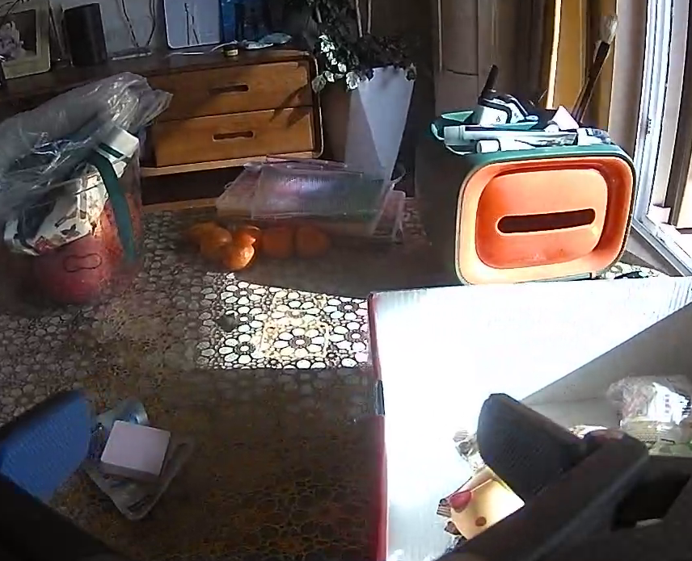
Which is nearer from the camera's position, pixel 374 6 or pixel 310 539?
pixel 310 539

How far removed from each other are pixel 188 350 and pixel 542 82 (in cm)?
141.4

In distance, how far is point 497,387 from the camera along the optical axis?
43.4 centimetres

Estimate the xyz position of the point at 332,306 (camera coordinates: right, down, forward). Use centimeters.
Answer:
(-1.3, 2.5, 57.6)

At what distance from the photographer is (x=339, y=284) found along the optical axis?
611mm

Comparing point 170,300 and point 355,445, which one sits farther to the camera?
point 170,300

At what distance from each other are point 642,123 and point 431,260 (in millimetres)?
1270

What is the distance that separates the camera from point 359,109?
177.8 cm

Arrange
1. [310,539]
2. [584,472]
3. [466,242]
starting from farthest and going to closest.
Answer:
[466,242]
[310,539]
[584,472]

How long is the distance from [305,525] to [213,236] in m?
0.38

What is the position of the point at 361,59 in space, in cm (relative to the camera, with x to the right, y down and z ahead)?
(5.6, -66.1, 172.3)

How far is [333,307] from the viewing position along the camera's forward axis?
0.58m

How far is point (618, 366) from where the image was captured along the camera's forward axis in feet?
1.40

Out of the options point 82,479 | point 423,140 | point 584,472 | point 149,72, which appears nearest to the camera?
point 584,472

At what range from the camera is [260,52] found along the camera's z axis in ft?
5.80

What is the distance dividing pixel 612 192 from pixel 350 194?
29.4 centimetres

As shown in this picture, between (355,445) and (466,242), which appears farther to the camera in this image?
(466,242)

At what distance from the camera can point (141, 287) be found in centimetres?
61.4

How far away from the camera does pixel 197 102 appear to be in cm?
173.0

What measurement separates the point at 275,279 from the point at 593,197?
0.33m

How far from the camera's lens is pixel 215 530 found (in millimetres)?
360

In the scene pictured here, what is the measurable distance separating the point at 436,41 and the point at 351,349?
1531 mm

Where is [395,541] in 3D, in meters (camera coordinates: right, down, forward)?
(0.033, 0.161, 0.348)
